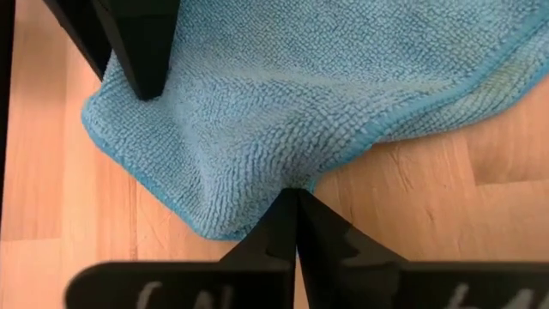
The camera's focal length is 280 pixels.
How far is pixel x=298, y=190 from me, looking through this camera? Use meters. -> 0.099 meters
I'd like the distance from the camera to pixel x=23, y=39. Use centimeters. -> 15.9 centimeters
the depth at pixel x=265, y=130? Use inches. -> 4.2 inches
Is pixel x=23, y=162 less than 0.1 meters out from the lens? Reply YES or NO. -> NO
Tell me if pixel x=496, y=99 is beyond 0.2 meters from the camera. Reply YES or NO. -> NO
